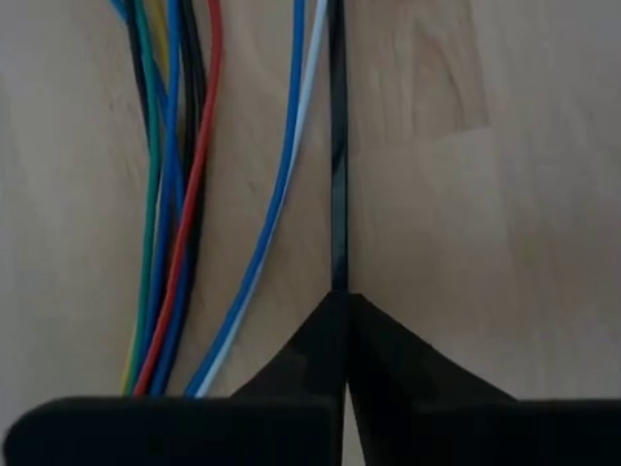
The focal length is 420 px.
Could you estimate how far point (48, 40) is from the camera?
11.3 cm

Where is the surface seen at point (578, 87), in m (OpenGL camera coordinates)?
(0.066, 0.036, -0.103)

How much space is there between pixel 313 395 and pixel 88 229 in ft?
0.294

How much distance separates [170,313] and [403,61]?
90mm

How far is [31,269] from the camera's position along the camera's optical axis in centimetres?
12.0

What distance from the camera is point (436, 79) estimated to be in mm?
105

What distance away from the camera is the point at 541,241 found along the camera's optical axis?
107 mm

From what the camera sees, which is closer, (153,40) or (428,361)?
(428,361)

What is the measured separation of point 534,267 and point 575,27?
0.195 ft

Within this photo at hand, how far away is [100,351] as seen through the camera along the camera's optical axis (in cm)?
12.0

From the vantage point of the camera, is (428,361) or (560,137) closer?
(428,361)

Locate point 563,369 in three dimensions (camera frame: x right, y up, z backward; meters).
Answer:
(0.067, -0.036, -0.110)

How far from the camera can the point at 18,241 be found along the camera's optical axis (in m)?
0.119

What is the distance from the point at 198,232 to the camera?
113mm

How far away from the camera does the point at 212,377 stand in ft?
0.383

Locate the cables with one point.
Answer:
(172,168)

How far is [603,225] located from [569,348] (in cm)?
3.3

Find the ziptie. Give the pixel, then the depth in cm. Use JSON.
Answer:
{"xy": [339, 144], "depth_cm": 10.8}

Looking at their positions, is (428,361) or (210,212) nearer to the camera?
(428,361)
